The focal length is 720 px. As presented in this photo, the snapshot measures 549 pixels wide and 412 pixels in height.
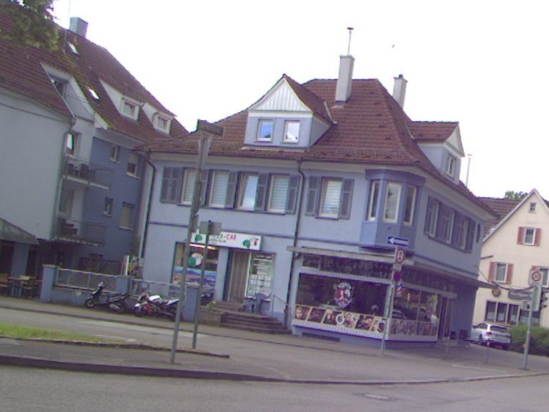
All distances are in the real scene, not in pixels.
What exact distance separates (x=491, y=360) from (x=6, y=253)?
27.3m

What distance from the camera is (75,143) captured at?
40237 mm

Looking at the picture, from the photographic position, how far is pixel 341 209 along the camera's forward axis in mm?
30169

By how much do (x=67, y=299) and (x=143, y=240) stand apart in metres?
5.76

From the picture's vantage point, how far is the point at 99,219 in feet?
135

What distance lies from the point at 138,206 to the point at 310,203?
15.3 metres

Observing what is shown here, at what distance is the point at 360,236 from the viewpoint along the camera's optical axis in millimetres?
29503

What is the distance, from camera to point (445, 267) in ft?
108

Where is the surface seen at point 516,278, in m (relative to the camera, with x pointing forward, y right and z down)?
(47.04, 16.50, 4.59)

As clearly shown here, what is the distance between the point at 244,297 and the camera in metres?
33.7

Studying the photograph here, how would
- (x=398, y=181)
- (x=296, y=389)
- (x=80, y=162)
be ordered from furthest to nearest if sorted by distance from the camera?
(x=80, y=162) → (x=398, y=181) → (x=296, y=389)

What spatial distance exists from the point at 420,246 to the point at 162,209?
40.9 feet

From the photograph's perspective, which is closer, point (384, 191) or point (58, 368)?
point (58, 368)

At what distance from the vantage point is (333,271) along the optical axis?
2993 centimetres

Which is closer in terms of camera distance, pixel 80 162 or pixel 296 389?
pixel 296 389

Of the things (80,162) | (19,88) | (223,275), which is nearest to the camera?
(223,275)

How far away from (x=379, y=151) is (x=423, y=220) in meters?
3.38

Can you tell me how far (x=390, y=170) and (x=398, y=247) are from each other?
13.1ft

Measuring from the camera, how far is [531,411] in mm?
13460

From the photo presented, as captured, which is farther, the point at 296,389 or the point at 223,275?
the point at 223,275

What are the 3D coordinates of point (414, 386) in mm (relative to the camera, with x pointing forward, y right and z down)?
(15759, 3154, 3921)

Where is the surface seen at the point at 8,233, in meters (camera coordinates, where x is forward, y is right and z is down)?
(35.93, -11.85, 1.41)

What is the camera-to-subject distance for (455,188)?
3257 cm
